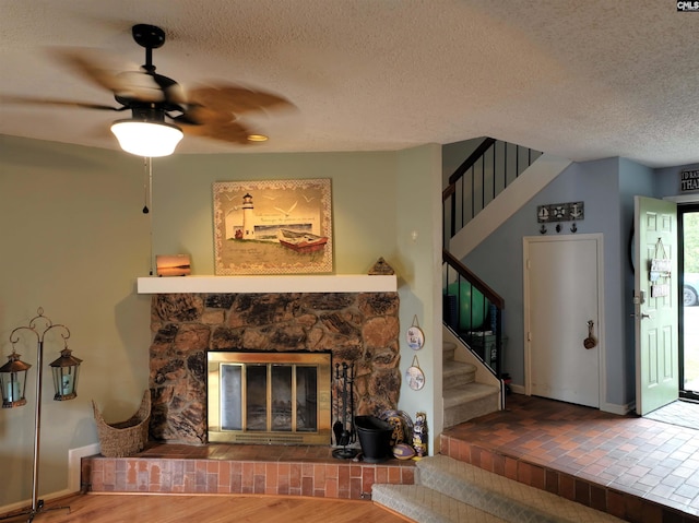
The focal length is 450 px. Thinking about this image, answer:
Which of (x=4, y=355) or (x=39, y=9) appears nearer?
(x=39, y=9)

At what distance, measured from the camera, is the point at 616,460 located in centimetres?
294

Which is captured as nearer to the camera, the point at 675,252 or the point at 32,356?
the point at 32,356

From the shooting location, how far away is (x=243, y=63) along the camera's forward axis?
2029 mm

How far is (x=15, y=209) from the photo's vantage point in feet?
10.4

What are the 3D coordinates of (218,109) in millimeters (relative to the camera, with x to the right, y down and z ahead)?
(-762, -887, 2615)

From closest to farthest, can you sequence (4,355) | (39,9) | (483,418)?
(39,9) → (4,355) → (483,418)

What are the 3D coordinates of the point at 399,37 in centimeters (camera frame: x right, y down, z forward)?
(20, -90, 180)

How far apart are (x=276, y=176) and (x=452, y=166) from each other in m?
3.37

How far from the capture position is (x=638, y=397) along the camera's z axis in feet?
12.5

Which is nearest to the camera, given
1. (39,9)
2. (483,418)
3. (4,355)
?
(39,9)

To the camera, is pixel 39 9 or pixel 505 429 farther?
pixel 505 429

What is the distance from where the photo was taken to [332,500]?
10.6 feet

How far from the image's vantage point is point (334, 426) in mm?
3504

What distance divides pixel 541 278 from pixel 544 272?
7 cm

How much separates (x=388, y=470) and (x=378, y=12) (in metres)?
2.91

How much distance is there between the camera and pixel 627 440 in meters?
3.30

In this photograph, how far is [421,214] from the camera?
3.47 meters

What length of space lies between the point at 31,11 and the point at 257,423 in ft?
10.1

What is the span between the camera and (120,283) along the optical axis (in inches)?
141

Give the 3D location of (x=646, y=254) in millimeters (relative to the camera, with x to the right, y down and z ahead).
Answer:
(2572, -57, 3885)

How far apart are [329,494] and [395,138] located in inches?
104

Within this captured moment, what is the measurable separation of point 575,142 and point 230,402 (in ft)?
11.2
